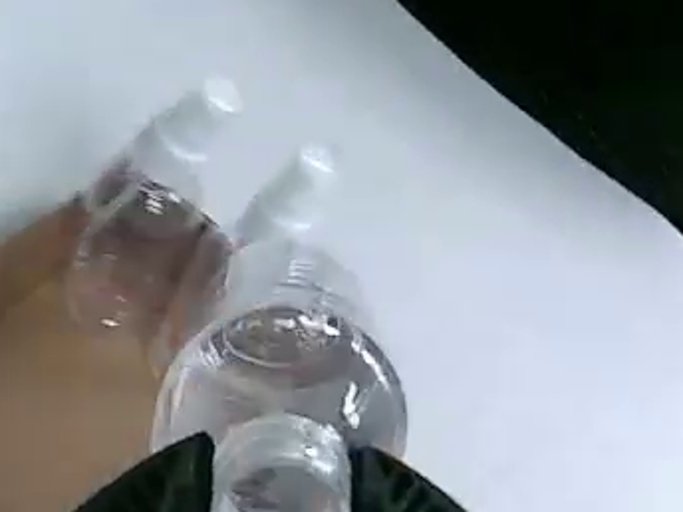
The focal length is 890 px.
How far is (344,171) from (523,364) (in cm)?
13.4

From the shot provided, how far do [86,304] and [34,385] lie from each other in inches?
1.62

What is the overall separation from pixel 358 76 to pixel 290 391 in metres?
0.376

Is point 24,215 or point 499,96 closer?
point 24,215

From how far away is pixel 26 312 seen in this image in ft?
1.209

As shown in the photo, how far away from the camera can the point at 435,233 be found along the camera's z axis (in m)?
0.466

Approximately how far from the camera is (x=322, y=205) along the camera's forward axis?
1.480 ft

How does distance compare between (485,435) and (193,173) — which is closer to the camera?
(193,173)

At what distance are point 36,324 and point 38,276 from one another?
0.78 inches

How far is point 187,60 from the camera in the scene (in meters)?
0.470

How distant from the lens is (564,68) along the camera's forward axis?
0.666 metres

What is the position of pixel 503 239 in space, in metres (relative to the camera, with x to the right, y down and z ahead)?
(0.086, -0.009, 0.479)

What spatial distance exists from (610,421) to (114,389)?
242 mm

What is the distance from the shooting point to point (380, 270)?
17.42 inches

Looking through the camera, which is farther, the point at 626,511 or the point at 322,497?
the point at 626,511

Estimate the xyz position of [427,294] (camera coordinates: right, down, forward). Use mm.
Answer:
(43, 19, 444)

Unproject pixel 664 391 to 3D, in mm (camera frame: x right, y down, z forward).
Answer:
(167, 71, 462)

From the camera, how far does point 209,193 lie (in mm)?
433

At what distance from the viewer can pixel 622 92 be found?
25.26 inches

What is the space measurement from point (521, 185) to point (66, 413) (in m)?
0.277

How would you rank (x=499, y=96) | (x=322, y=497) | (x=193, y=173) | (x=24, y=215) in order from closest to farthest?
(x=322, y=497), (x=193, y=173), (x=24, y=215), (x=499, y=96)

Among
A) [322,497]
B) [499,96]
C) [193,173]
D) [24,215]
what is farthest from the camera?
[499,96]

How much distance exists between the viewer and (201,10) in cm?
49.0
